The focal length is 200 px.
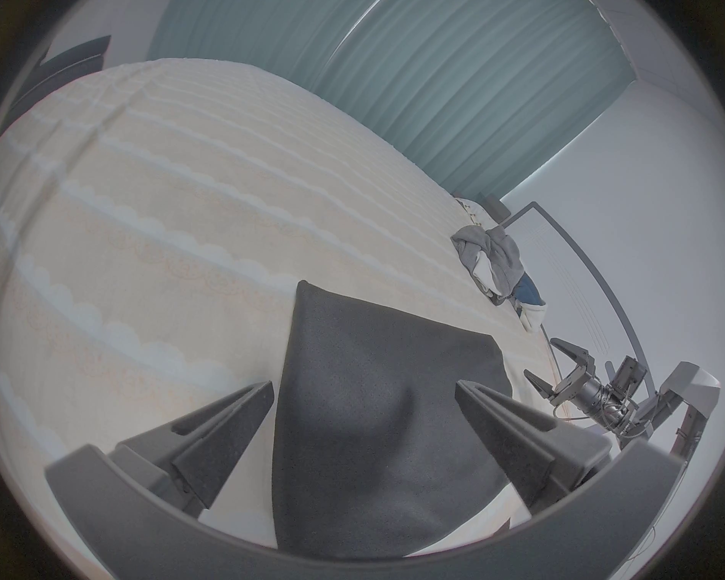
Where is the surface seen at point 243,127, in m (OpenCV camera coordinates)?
(-0.182, -0.248, 0.219)

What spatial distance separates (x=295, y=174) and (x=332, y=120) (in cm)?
54.6

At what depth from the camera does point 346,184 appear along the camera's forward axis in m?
0.300

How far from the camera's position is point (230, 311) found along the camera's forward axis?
11.0 cm

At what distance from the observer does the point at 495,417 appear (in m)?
0.058

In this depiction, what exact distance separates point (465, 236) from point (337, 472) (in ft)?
1.850

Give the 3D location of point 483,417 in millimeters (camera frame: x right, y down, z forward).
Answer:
(50, 52, 65)

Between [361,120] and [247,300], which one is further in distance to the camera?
[361,120]

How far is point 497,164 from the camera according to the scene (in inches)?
48.29

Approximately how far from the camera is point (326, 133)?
413 millimetres

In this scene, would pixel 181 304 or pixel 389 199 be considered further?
pixel 389 199

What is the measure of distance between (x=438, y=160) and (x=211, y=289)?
1.674 metres

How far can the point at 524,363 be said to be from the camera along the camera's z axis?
0.414 m

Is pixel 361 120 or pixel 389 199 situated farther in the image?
pixel 361 120

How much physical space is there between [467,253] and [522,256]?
39.55 inches

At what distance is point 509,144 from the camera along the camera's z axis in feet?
3.548

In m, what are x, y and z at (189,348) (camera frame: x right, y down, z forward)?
(-0.095, 0.032, 0.085)

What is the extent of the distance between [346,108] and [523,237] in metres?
1.501

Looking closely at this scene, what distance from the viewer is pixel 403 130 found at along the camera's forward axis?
1141 mm

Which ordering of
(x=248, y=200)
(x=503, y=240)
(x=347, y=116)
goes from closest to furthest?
(x=248, y=200)
(x=503, y=240)
(x=347, y=116)

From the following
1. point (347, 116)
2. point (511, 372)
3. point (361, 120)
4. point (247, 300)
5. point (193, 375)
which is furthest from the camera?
point (361, 120)

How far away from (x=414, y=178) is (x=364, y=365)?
0.804 m

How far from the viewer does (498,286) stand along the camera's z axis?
424 mm
